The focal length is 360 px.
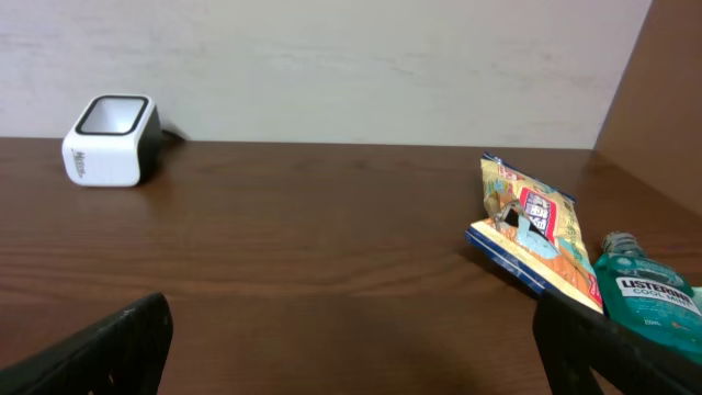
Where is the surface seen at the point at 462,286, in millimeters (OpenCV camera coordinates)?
(108, 86, 334)

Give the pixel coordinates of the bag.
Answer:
(531, 233)

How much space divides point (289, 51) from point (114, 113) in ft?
0.824

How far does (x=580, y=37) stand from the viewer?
0.546 m

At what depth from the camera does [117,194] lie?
439 millimetres

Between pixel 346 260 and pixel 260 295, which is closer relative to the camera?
pixel 260 295

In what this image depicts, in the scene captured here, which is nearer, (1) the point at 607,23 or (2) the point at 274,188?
(2) the point at 274,188

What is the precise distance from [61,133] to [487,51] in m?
0.680

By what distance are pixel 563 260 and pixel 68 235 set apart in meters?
0.485

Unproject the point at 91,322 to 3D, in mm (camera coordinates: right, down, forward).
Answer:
(-204, 101, 281)

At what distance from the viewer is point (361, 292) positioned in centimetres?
32.3

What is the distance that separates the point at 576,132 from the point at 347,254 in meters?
0.513

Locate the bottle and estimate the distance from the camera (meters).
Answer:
(649, 305), 0.276 meters

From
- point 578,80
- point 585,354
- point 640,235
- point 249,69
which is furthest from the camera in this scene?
point 578,80

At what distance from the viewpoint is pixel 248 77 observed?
21.12 inches

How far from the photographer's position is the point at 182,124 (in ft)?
1.860

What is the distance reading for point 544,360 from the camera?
91mm

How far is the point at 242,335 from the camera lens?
279 millimetres

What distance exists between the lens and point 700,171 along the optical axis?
0.470 metres
